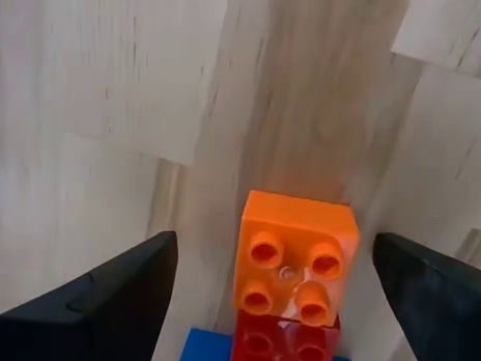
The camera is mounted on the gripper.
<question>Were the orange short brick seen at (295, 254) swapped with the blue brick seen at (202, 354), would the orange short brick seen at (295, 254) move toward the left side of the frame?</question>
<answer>yes</answer>
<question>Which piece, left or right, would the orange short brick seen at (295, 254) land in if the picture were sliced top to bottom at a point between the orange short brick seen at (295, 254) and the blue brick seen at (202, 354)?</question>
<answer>right</answer>
